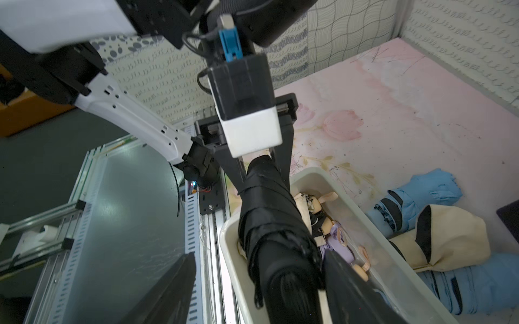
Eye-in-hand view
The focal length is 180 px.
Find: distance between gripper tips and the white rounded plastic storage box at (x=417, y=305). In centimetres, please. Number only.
28.1
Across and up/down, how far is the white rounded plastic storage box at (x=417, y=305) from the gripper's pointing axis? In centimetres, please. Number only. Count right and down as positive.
20.7, 17.7
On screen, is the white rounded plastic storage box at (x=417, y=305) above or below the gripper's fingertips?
below
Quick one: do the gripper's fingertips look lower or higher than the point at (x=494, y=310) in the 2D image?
higher
